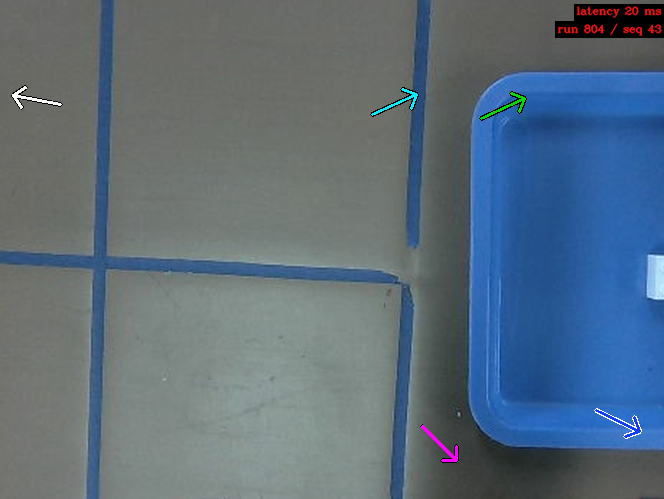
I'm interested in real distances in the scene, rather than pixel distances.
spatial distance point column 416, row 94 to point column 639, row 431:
29.5 centimeters.
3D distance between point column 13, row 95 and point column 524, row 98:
39.0 centimeters.
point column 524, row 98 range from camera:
47.0 centimeters.
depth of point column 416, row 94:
50.3 centimeters.
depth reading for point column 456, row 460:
50.8 centimeters.
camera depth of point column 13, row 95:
54.2 centimeters.
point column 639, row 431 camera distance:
46.2 centimeters.
